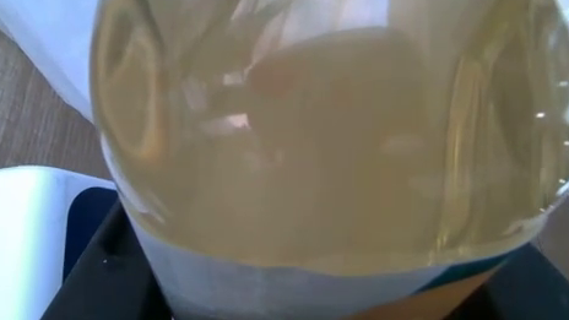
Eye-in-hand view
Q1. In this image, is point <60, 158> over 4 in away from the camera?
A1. Yes

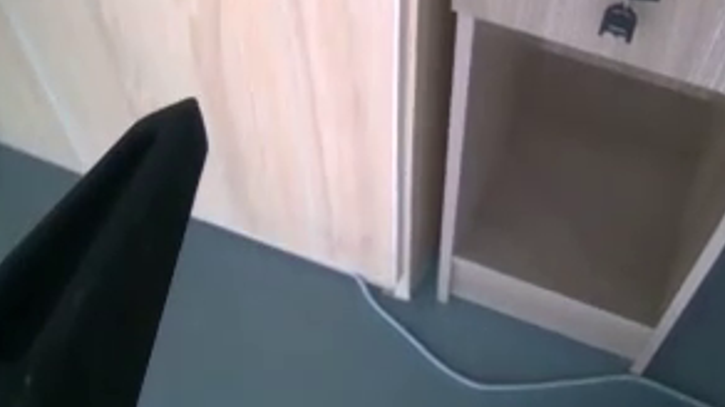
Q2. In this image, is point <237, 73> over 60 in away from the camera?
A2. No

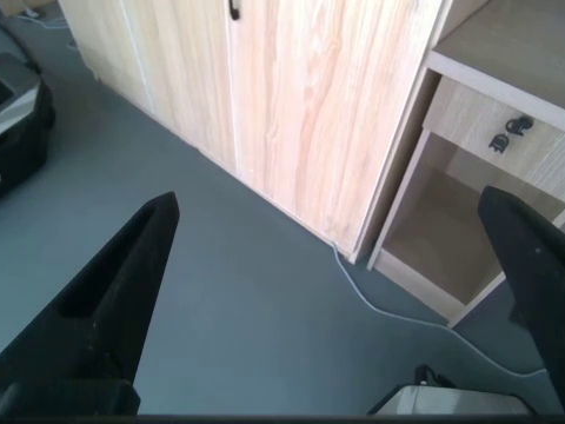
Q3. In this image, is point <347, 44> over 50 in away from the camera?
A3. No

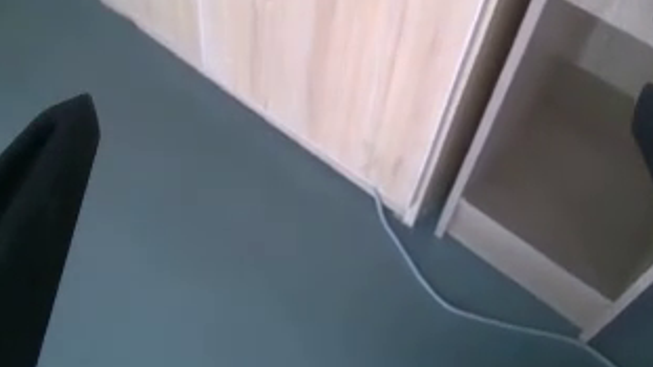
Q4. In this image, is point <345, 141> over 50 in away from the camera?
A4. No

